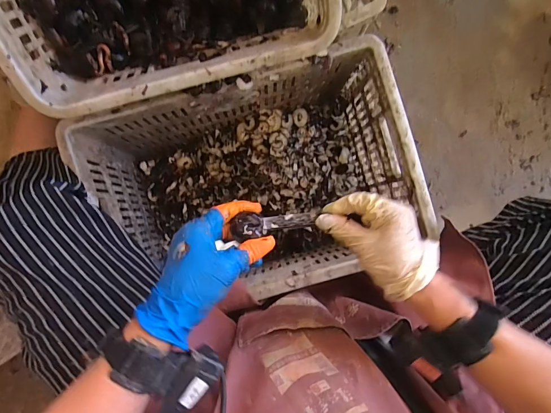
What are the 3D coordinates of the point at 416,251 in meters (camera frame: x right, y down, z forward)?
(0.133, 0.042, 0.331)

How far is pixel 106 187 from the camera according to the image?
54.4 centimetres

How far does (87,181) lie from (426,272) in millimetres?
449

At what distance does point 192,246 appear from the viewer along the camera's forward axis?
31.0 cm

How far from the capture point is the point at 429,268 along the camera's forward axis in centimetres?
32.5

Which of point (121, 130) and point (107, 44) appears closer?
point (107, 44)

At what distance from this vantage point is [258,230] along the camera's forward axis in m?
0.348

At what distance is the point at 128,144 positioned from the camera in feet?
1.991

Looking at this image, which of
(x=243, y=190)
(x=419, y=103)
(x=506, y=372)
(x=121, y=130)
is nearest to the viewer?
(x=506, y=372)

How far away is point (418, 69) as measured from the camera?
0.767 metres

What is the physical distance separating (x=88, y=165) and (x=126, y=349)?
32.9cm

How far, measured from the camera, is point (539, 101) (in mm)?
788

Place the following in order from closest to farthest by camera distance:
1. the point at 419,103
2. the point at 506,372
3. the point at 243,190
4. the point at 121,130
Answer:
the point at 506,372 < the point at 121,130 < the point at 243,190 < the point at 419,103

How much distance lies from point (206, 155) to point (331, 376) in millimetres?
490

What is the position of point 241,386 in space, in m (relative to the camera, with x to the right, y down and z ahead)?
(-0.033, 0.176, 0.342)

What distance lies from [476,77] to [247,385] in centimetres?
78.6

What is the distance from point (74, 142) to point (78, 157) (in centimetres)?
2.1

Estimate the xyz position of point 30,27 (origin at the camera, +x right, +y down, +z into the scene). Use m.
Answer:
(-0.276, -0.201, 0.394)

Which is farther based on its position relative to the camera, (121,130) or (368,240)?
(121,130)

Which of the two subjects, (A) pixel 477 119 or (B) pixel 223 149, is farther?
(A) pixel 477 119

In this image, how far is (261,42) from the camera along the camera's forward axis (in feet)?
1.381

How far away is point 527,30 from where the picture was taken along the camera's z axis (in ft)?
2.565

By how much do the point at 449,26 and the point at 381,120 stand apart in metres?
0.423
